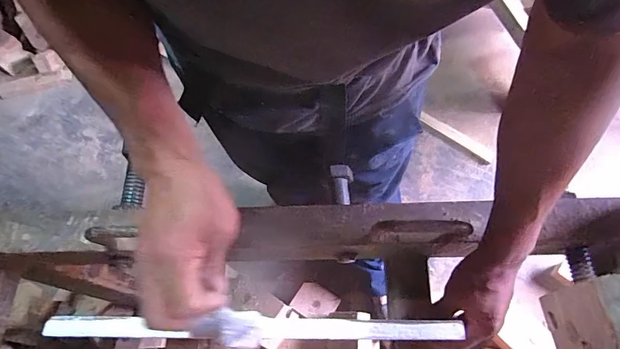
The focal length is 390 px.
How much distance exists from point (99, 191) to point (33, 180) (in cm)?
24.8

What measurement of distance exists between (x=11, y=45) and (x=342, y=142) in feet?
5.620

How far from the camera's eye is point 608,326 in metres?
0.404

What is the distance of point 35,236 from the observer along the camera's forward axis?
0.515m

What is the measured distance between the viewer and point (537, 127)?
358 millimetres

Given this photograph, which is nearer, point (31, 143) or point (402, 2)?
point (402, 2)

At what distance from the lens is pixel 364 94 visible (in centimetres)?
47.8

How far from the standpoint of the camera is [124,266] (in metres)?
0.553

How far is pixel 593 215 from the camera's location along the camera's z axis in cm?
46.8

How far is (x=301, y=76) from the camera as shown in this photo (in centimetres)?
33.7

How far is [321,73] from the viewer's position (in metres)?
0.332

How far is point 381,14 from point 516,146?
0.200 meters

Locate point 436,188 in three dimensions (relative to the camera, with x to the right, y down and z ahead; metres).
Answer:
(0.430, 0.049, 1.306)

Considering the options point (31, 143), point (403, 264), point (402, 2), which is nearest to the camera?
point (402, 2)

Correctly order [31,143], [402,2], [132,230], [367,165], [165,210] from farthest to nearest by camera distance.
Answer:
[31,143]
[367,165]
[132,230]
[165,210]
[402,2]

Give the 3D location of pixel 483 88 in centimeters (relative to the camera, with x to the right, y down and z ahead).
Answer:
(66.6, -32.7, 147.9)

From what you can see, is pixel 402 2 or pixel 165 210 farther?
pixel 165 210

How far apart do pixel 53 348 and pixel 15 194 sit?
0.566 meters

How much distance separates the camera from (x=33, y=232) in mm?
518

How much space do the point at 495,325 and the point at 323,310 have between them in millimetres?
749

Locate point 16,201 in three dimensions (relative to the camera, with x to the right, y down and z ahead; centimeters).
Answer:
(-99.0, 9.3, 138.0)
